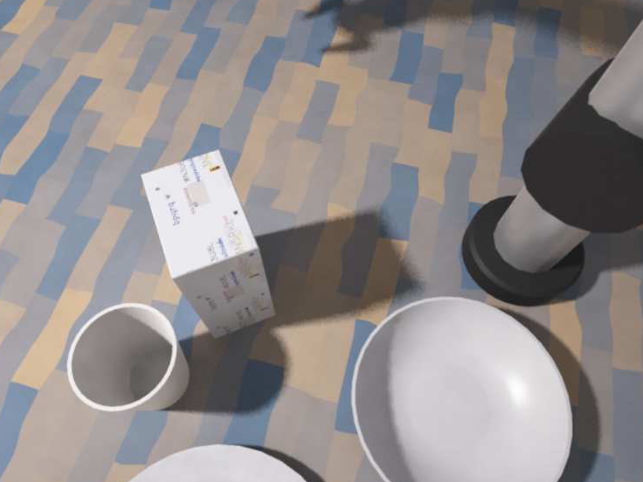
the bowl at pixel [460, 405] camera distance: 45 cm
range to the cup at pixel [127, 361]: 45 cm
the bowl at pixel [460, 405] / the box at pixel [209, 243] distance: 28 cm
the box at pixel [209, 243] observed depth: 35 cm
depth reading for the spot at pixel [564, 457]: 39 cm
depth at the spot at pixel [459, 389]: 45 cm
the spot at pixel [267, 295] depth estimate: 43 cm
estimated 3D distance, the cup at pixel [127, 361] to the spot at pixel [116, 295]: 8 cm
